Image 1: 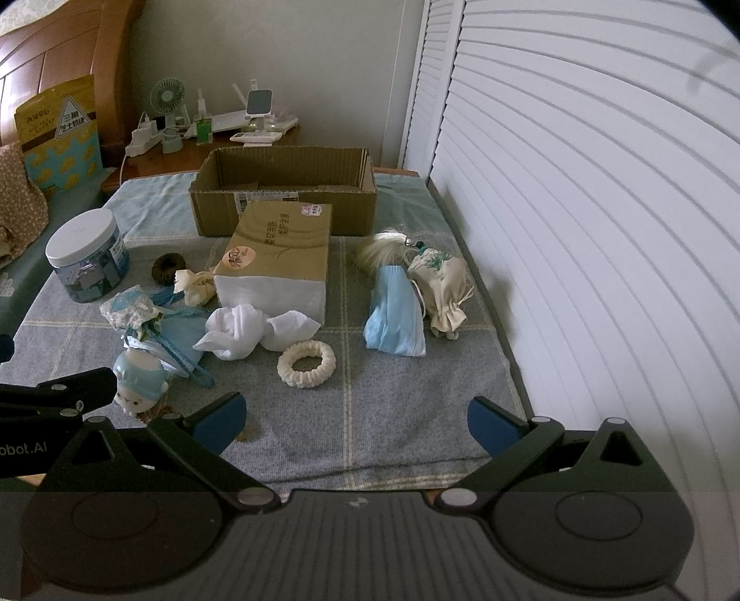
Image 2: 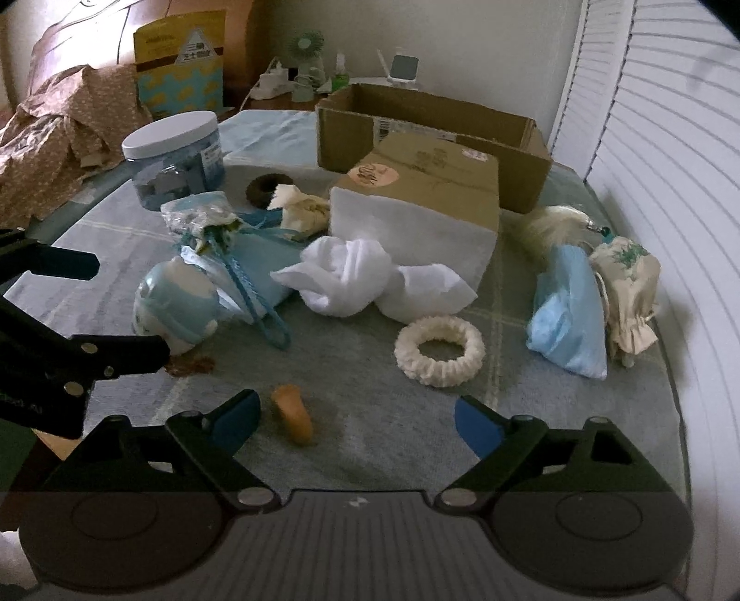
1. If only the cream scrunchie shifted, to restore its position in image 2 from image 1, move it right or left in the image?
right
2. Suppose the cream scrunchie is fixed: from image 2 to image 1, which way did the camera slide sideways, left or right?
right
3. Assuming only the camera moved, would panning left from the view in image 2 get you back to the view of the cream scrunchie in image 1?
no
